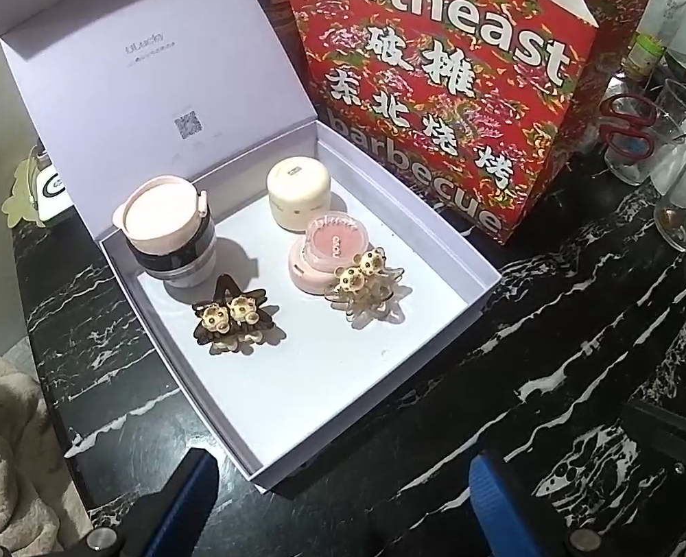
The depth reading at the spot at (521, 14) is 189 mm.
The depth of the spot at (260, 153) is 358 mm.
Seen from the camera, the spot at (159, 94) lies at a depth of 303 mm.
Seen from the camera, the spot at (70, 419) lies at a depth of 275 mm.
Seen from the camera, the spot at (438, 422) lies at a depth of 291 mm.
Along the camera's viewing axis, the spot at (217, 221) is 374 mm out.
